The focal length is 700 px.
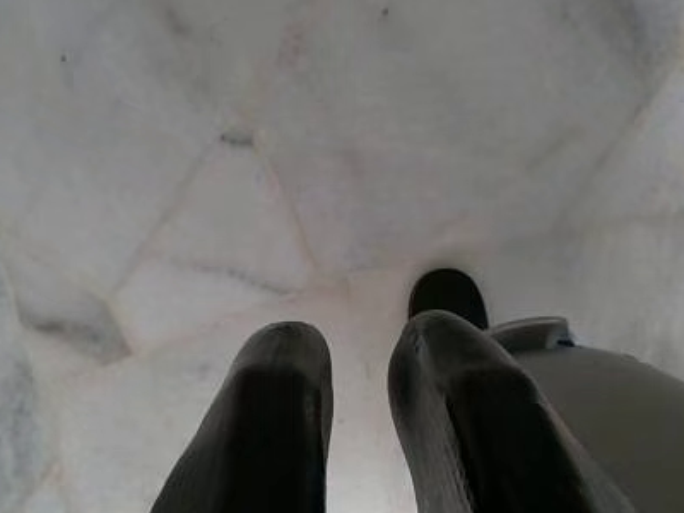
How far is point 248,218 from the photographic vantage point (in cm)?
64.5

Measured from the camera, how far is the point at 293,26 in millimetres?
645

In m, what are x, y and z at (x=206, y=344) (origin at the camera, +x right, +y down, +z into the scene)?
(-0.127, 0.082, 0.645)

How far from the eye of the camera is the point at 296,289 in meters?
0.639

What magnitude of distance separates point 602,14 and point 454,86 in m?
0.142

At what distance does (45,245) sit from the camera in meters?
0.661

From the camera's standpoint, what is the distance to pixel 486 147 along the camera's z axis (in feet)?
2.073

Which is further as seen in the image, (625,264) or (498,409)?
(625,264)

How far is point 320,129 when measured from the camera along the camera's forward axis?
0.642m

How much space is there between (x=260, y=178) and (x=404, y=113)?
14.2 centimetres

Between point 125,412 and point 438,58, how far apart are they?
0.436m

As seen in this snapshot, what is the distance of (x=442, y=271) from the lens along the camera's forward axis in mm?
628

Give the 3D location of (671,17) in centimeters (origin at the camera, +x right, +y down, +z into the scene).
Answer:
(28.6, -20.7, 63.1)

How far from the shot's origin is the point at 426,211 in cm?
63.3

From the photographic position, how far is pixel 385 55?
2.096ft

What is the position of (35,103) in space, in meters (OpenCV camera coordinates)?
(-0.294, -0.146, 0.664)

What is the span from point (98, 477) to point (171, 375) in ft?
0.408

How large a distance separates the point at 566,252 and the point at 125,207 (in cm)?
40.5

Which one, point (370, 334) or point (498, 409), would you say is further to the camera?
point (370, 334)

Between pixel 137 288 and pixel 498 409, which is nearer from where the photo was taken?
pixel 498 409

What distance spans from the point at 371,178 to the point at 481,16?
17.2 centimetres
